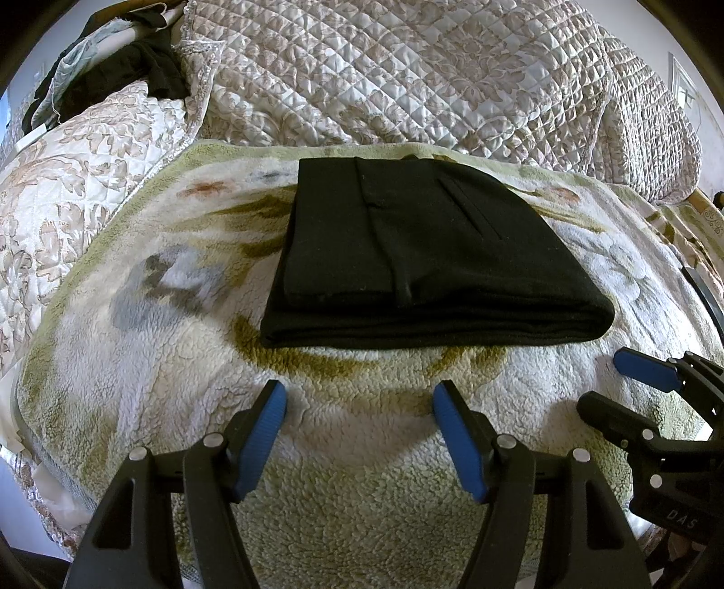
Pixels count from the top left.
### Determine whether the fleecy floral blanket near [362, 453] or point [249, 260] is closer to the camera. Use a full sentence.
Between the fleecy floral blanket near [362, 453] and point [249, 260], the one more in the foreground is the fleecy floral blanket near [362, 453].

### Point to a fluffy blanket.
[362, 499]

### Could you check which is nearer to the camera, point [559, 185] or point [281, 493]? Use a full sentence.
When point [559, 185] and point [281, 493] are compared by distance to the camera, the closer is point [281, 493].

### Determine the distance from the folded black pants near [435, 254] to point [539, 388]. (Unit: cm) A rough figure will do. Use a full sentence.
The folded black pants near [435, 254] and point [539, 388] sit about 9 cm from each other.

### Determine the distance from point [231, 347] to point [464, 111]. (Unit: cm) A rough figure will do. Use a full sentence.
In the real scene, point [231, 347] and point [464, 111] are separated by 50 cm, point to point.

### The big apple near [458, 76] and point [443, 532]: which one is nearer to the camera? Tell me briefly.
I don't see any big apple in this image.

